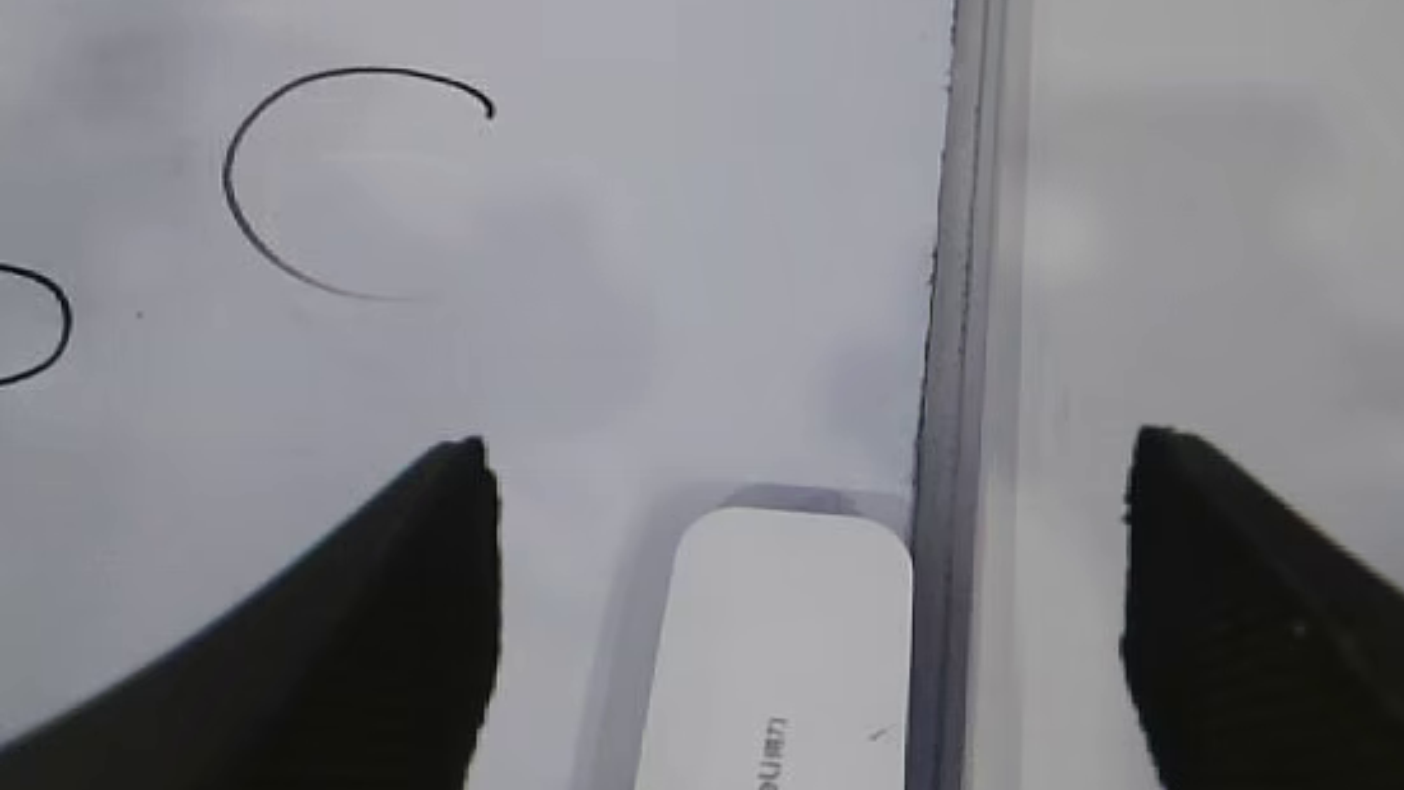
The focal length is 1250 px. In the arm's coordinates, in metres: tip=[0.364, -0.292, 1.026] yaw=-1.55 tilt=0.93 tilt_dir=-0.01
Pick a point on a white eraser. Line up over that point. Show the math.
White eraser: at (773, 758)
Going straight down, the gripper lands at: (764, 765)
Offset right in the image ≈ 0.002 m
Offset up in the image ≈ 0.001 m
Image right, in the arm's axes = (cos(yaw), sin(yaw)) = (cos(-1.55), sin(-1.55)) = (0.021, -1.000)
Image up, in the arm's axes = (-sin(yaw), cos(yaw)) = (1.000, 0.021)
Move = offset right × image right + offset up × image up = 0.002 × (0.021, -1.000) + 0.001 × (1.000, 0.021) = (0.001, -0.002) m
New position = tip + move = (0.364, -0.292) + (0.001, -0.002) = (0.365, -0.294) m
Distance to move = √(0.001² + (-0.002)²) = 0.002 m
Already lined up (within 0.02 m)? 0.002 < 0.02, so yes
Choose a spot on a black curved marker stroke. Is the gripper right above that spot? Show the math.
Black curved marker stroke: at (411, 72)
Going straight down, the gripper lands at: (764, 765)
Offset right in the image ≈ -0.126 m
Offset up in the image ≈ 0.237 m
Image right, in the arm's axes = (cos(yaw), sin(yaw)) = (cos(-1.55), sin(-1.55)) = (0.021, -1.000)
Image up, in the arm's axes = (-sin(yaw), cos(yaw)) = (1.000, 0.021)
Move = offset right × image right + offset up × image up = -0.126 × (0.021, -1.000) + 0.237 × (1.000, 0.021) = (0.234, 0.131) m
New position = tip + move = (0.364, -0.292) + (0.234, 0.131) = (0.598, -0.161) m
Distance to move = √(0.234² + 0.131²) = 0.268 m
Lined up (within 0.02 m)? 0.268 ≥ 0.02, so no
